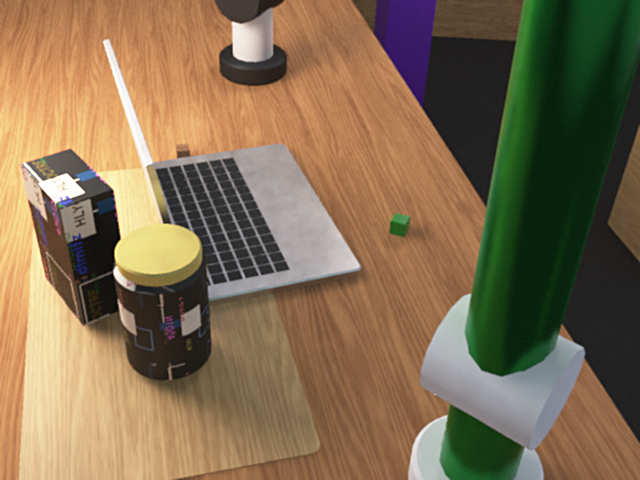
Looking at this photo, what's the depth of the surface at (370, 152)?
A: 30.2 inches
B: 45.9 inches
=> B
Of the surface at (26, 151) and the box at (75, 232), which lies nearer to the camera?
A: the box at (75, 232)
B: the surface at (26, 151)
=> A
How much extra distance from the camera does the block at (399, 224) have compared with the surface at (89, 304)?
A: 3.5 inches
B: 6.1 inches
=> B
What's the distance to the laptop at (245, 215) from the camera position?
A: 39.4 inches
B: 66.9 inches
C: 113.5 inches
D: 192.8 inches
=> A
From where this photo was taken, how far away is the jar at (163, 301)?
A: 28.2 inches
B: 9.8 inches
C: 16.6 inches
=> A
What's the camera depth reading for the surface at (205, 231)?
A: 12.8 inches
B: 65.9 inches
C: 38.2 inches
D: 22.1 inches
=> C
